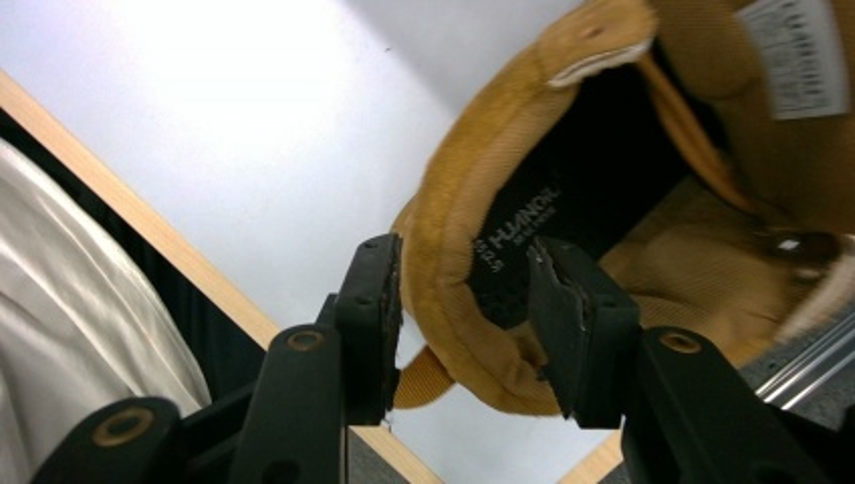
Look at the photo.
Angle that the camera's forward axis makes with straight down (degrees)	8°
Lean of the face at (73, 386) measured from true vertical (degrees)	68°
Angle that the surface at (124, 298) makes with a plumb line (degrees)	58°
